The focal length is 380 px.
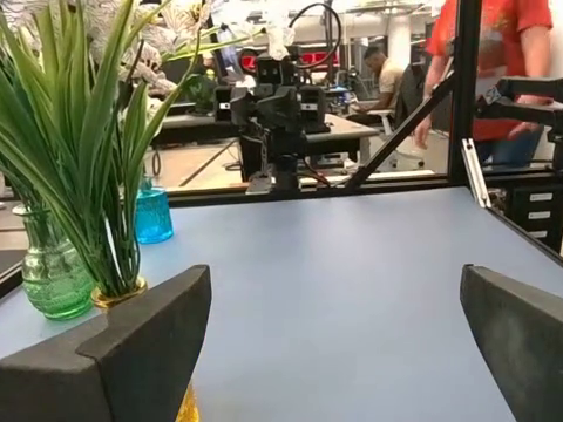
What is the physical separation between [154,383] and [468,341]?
342 mm

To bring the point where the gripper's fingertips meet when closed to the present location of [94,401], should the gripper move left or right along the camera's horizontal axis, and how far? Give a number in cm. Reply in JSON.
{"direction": "left", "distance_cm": 4.5}

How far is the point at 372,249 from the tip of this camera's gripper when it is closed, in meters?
0.444

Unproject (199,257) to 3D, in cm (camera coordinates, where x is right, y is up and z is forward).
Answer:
(-12.0, -6.9, 57.3)

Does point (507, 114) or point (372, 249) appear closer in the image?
point (372, 249)

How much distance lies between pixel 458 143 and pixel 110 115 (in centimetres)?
71.7

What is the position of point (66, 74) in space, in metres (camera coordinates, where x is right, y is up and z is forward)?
(-0.103, 0.066, 0.188)

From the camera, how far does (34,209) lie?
420 millimetres

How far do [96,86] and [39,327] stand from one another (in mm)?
369

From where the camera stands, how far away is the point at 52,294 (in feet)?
1.420

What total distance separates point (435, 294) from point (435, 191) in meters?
0.386

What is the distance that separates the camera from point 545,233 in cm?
79.3

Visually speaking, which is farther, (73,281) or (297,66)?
(297,66)

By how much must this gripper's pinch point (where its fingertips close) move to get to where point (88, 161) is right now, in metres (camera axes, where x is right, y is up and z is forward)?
(-0.116, 0.046, 0.094)

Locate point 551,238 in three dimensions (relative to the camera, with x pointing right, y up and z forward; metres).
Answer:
(0.595, -0.061, 0.794)

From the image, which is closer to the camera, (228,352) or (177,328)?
(177,328)

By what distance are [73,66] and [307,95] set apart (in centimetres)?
44.5

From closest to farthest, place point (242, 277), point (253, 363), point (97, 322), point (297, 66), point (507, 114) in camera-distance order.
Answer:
point (97, 322) < point (253, 363) < point (242, 277) < point (297, 66) < point (507, 114)

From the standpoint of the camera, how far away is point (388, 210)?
2.202 ft

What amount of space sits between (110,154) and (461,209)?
0.596m

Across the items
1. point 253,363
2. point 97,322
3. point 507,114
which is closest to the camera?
point 97,322

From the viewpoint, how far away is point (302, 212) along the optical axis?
0.710 meters

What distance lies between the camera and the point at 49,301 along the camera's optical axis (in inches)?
17.16

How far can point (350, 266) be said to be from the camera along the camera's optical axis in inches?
19.50

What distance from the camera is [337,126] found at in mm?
1345

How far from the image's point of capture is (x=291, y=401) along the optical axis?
0.993ft

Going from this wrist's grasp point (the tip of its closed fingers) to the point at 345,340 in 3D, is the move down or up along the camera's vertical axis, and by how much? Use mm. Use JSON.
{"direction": "down", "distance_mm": 105}
